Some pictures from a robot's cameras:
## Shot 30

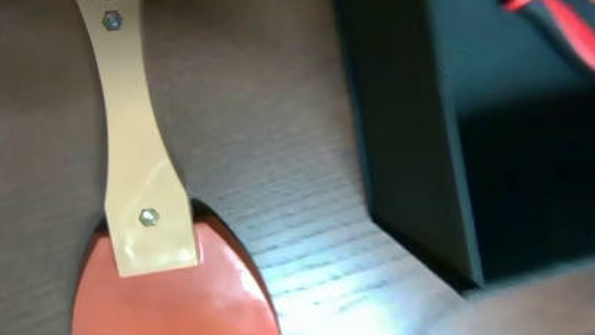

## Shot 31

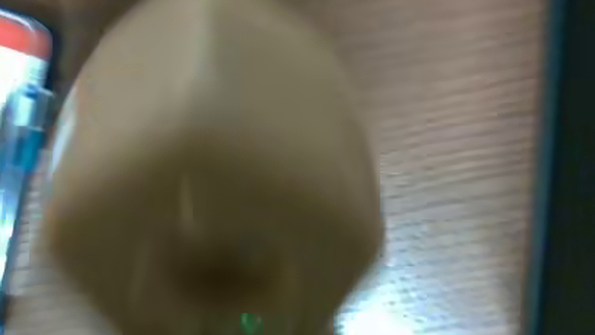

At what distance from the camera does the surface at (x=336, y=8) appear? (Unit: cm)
14.0 cm.
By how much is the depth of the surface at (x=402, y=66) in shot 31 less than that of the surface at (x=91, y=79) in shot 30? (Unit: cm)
4.2 cm.
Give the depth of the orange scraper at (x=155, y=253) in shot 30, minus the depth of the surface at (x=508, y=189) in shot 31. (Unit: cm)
3.3 cm.
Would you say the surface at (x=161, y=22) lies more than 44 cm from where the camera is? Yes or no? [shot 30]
No.
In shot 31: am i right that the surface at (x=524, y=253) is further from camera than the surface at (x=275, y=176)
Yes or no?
Yes.
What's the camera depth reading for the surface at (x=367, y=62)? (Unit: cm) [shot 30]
18.7 cm.
